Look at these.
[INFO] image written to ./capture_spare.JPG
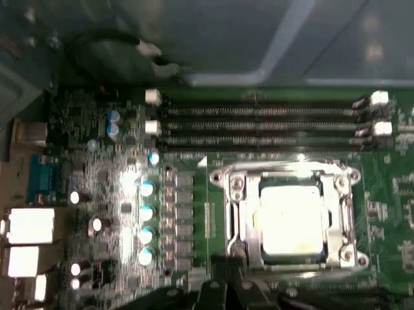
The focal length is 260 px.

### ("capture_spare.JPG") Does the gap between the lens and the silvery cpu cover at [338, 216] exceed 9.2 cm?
yes

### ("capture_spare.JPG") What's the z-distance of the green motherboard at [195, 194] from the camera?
16.8 cm

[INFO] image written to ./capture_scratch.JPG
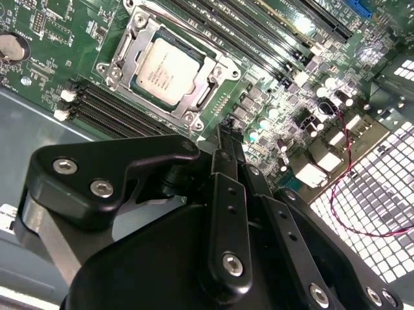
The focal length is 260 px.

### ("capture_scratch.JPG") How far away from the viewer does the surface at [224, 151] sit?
12.8 cm

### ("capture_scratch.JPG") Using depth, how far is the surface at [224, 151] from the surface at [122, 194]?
6.5 cm

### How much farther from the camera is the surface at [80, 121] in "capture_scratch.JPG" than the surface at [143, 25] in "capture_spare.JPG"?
11.2 cm

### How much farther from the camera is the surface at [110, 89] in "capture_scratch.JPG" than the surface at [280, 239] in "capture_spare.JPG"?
5.8 cm

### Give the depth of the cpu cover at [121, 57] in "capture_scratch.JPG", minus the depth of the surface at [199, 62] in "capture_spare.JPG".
4.4 cm

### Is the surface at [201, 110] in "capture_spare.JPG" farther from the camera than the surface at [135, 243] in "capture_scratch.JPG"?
yes

